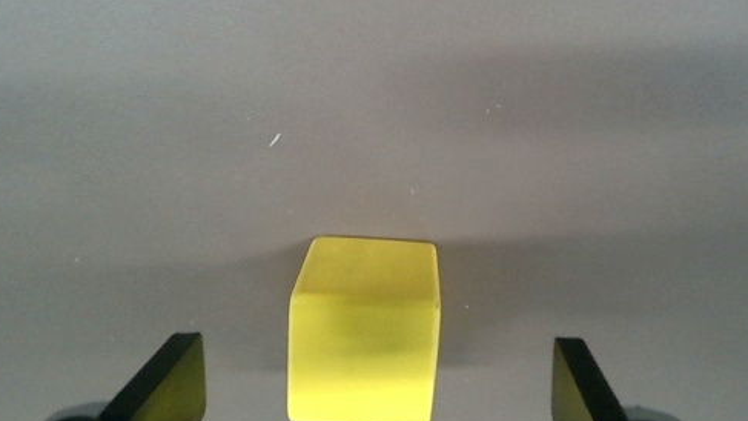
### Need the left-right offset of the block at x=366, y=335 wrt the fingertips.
Left by 0.008m

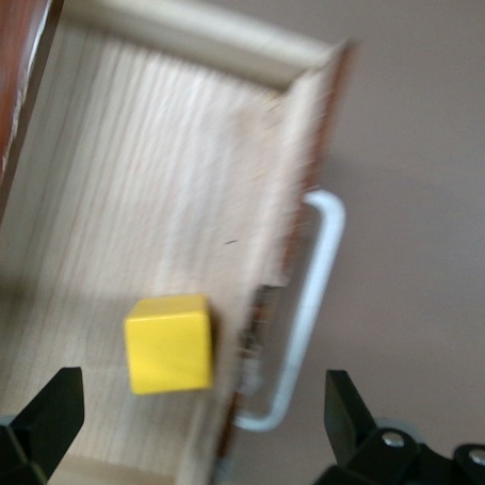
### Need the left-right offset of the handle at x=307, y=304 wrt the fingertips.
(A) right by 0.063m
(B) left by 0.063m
A

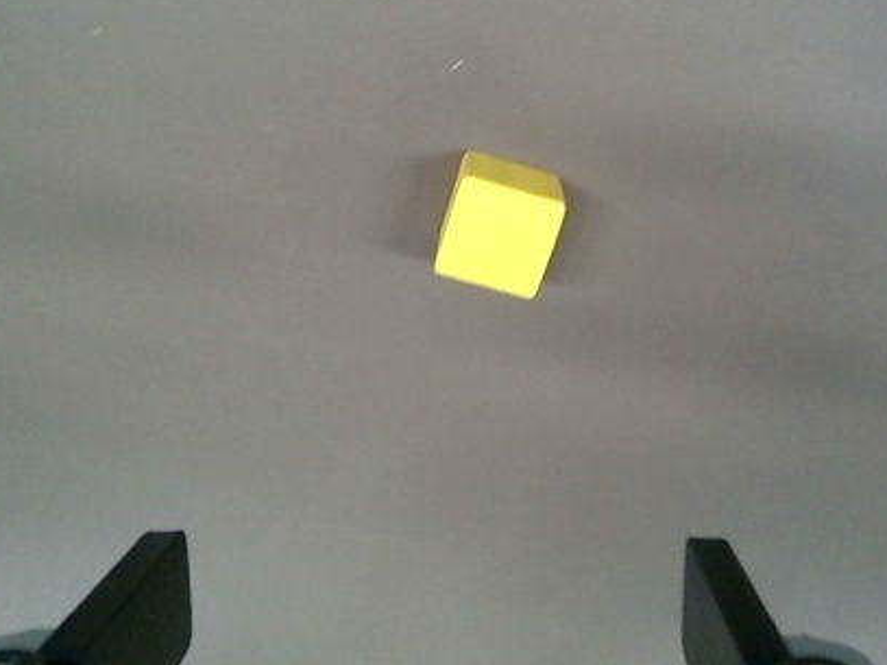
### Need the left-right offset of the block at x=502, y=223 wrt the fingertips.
Right by 0.014m

